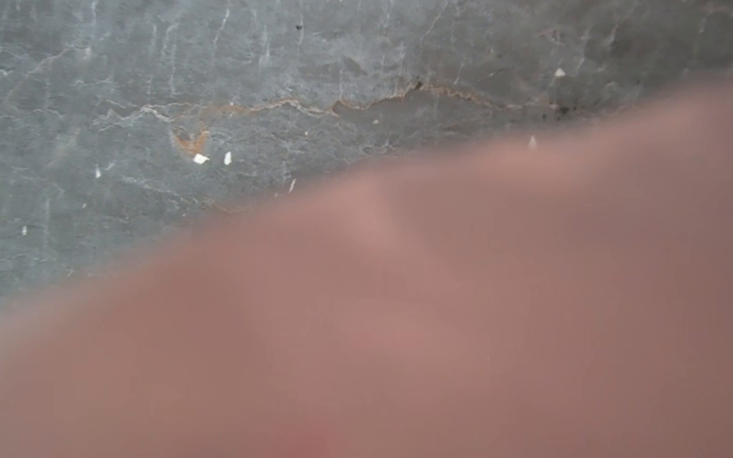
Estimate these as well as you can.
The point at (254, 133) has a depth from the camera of 150 mm.
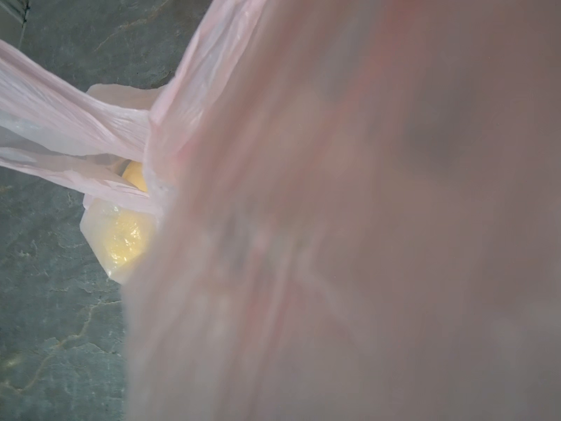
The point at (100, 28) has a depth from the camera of 373 mm.
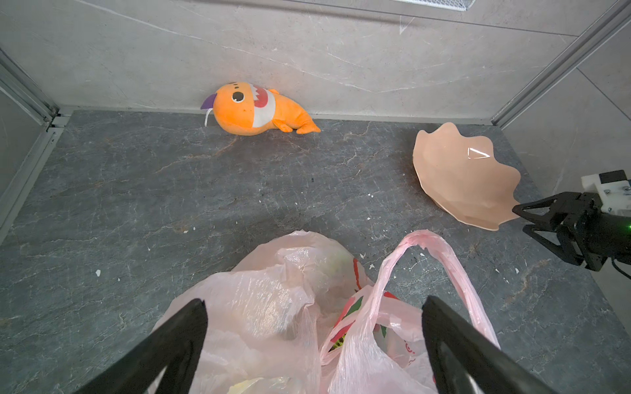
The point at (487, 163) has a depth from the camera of 531 mm.
